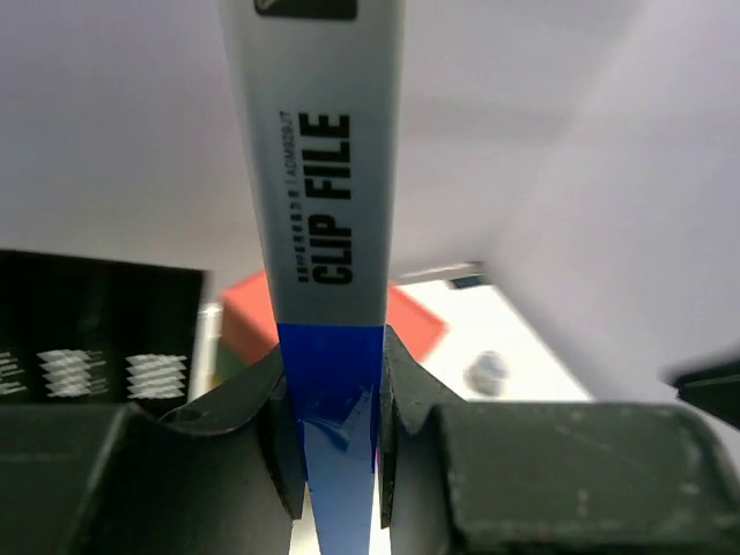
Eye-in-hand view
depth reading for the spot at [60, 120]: 461 mm
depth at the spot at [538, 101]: 800 mm
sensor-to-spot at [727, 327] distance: 716 mm
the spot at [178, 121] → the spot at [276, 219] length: 519 mm
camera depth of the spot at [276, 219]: 75 mm
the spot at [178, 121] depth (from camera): 522 mm
